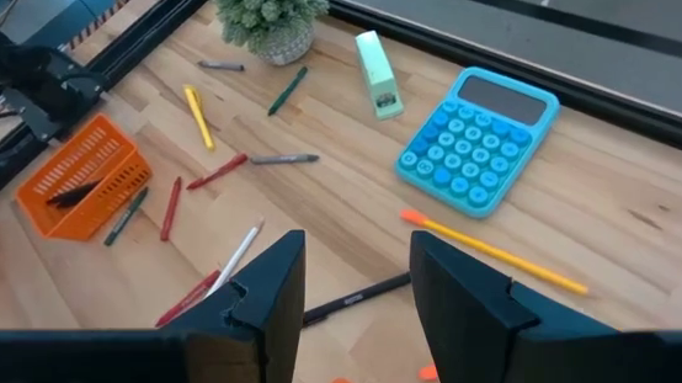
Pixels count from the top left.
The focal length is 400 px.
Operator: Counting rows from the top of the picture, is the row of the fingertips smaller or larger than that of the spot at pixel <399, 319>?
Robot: Smaller.
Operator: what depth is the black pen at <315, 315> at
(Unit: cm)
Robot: 38.4 centimetres.
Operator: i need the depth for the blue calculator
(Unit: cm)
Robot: 40.6 centimetres.
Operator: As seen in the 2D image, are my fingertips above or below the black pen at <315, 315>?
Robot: Above.
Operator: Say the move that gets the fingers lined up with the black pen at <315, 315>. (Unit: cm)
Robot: Left: 1.8 centimetres / down: 20.4 centimetres.
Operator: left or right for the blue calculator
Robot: Right.
